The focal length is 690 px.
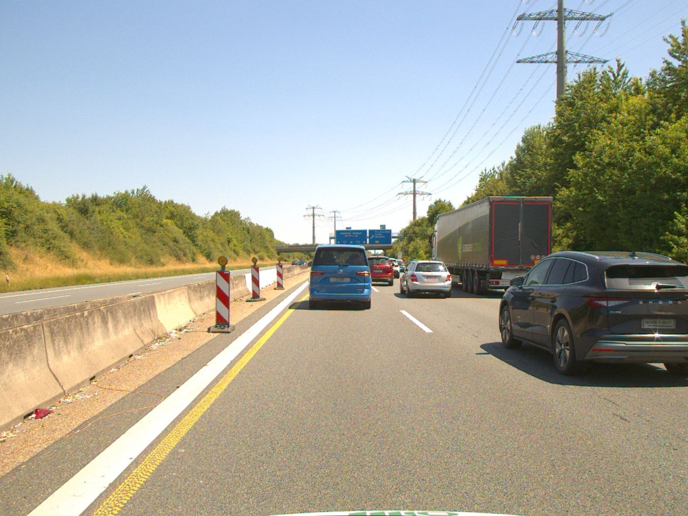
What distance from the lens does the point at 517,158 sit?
2981 inches

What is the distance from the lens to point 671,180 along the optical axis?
107 feet

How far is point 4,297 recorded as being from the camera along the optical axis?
3713cm

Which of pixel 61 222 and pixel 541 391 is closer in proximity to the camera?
pixel 541 391

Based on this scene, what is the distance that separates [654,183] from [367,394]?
99.6 ft

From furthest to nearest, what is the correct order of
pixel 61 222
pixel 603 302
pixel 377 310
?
pixel 61 222, pixel 377 310, pixel 603 302

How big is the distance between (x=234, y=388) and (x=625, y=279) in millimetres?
4876

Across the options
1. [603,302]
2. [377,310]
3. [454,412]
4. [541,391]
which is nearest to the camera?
[454,412]

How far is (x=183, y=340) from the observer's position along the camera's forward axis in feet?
42.2

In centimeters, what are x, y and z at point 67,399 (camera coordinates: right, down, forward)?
(-293, 143, 747)

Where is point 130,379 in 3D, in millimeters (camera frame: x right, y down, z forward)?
(-2672, 1443, 8795)

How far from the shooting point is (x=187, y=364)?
9914mm

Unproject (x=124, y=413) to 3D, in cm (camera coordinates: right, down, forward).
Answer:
(-212, 143, 680)

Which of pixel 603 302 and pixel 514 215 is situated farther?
pixel 514 215

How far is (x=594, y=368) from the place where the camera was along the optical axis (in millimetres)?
9022

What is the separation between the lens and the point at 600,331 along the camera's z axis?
27.5ft

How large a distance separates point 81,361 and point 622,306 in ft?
21.5

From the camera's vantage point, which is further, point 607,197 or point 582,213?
point 582,213

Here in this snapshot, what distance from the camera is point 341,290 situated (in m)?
20.3

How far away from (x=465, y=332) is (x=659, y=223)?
74.9ft

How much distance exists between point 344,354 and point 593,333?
4002 mm

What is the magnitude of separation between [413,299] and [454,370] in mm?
16095

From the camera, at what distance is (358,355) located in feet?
35.4
